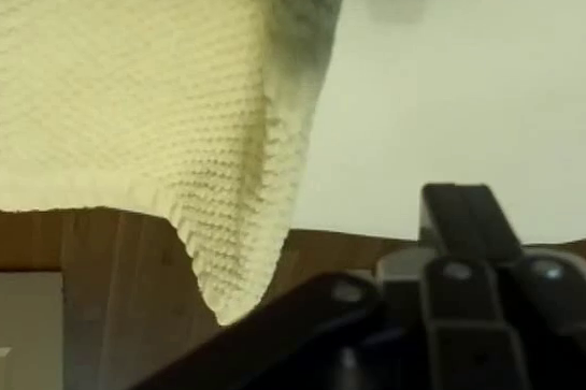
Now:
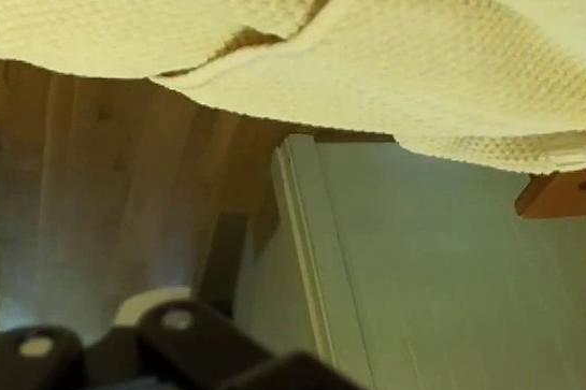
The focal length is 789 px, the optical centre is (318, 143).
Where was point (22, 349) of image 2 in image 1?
on the gripper
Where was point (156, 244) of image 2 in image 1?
hidden
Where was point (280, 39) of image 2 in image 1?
hidden
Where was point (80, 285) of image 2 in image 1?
out of view
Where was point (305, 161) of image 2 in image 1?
hidden
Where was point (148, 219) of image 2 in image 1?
hidden
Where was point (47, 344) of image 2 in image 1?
on the gripper
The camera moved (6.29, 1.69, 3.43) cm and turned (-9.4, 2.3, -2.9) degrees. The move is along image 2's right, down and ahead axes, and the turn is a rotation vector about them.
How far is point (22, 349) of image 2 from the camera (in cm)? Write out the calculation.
Same point in image 1: it moves with the camera, so can't triangulate
Estimated depth: about 10.5 cm
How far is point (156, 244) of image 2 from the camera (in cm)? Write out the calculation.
Same point in image 1: hidden, so can't triangulate
Estimated depth: about 248.6 cm
